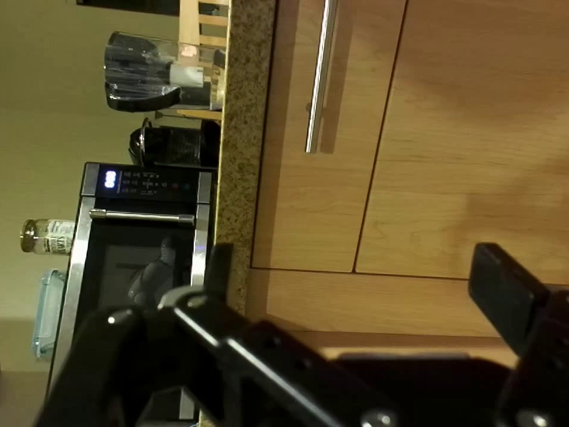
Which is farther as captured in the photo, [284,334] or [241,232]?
[241,232]

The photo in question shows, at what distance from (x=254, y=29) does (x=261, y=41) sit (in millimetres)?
11

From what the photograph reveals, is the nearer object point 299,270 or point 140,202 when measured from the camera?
point 299,270

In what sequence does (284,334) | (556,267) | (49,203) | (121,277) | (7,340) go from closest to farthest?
1. (284,334)
2. (556,267)
3. (121,277)
4. (7,340)
5. (49,203)

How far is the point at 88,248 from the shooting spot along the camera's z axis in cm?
86.9

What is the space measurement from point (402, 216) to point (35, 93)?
471.7 cm

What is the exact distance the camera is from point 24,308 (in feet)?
5.440

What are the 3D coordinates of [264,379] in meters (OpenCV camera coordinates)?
(-0.004, 0.032, 0.083)

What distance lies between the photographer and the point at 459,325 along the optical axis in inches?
22.28

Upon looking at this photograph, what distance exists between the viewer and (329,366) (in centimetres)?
8.6

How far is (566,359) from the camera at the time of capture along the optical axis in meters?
0.088

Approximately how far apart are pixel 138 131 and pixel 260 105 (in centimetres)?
68.3

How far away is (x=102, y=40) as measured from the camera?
4194mm

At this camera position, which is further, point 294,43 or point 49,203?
point 49,203

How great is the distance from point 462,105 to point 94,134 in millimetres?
4083

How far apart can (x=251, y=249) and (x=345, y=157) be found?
0.142 m

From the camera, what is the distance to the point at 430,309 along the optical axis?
55.2 centimetres

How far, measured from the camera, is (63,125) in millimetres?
4116

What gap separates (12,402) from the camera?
112.2 centimetres

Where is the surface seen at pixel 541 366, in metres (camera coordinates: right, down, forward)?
(0.050, 0.030, 0.086)

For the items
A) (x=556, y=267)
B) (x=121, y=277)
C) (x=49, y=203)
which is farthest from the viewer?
(x=49, y=203)

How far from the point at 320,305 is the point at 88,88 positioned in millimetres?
4467

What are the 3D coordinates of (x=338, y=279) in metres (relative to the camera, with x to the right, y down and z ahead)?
(0.064, 0.079, 0.521)
